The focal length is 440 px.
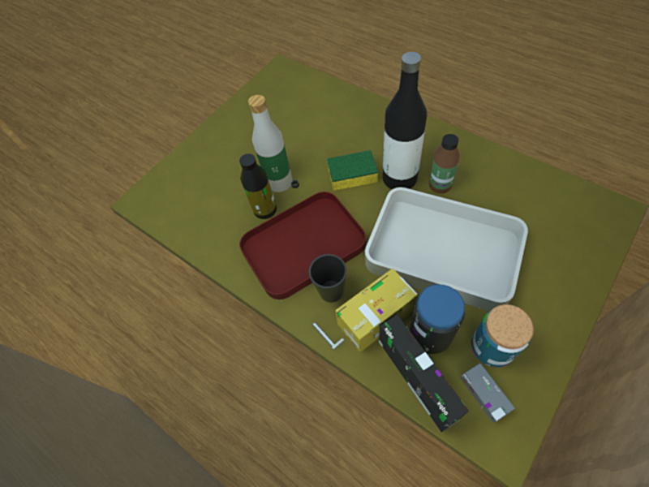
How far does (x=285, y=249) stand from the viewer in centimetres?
88.4

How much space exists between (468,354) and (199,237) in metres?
0.576

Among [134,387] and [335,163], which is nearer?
[335,163]

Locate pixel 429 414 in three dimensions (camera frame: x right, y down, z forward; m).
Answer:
(0.169, 0.275, 0.700)

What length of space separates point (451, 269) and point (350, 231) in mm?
211

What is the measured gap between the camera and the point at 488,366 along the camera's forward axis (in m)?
0.736

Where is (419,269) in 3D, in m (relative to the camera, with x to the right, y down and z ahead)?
(0.181, 0.049, 0.835)

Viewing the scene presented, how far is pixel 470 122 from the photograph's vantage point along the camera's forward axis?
1915mm

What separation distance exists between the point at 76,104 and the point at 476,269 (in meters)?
2.212

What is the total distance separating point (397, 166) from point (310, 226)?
21.5 centimetres

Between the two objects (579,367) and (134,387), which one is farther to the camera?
(134,387)

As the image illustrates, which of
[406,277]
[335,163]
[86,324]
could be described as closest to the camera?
[406,277]

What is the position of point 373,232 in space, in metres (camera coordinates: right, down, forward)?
(0.094, -0.021, 0.838)

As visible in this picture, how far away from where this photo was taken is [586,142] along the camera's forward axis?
5.912ft

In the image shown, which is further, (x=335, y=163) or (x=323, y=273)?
(x=335, y=163)

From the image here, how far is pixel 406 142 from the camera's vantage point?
0.807 metres

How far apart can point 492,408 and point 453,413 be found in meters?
0.097

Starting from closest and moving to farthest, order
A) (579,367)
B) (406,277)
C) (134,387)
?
(406,277), (579,367), (134,387)

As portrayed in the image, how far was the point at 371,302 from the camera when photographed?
0.737 meters

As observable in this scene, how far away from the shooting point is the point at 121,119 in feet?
6.970

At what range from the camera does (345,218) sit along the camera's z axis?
35.76 inches

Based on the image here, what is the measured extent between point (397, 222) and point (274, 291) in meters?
0.286

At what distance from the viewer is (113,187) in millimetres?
1905
